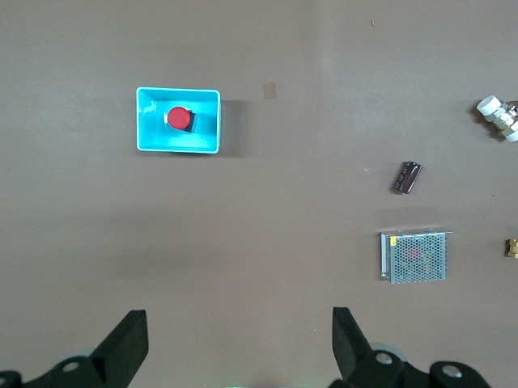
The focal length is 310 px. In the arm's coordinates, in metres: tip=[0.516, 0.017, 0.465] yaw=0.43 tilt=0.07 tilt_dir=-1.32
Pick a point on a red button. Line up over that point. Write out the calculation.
Red button: pixel (179, 116)
Going straight down, the gripper lands at: (259, 192)
Gap right in the image: about -0.130 m
Gap up in the image: about 0.143 m
Image right, in the arm's axes = (cos(yaw), sin(yaw)) = (cos(0.43), sin(0.43)) = (0.909, 0.417)
Image up, in the arm's axes = (-sin(yaw), cos(yaw)) = (-0.417, 0.909)
Move = gap right * image right + gap up * image up = -0.130 * (0.909, 0.417) + 0.143 * (-0.417, 0.909) = (-0.178, 0.076) m
Target = tip + move = (0.516, 0.017) + (-0.178, 0.076) = (0.338, 0.093) m
Distance to move = sqrt((-0.178)^2 + 0.076^2) = 0.194 m
Lined up before the move (within 0.02 m)? 0.194 >= 0.02, so no
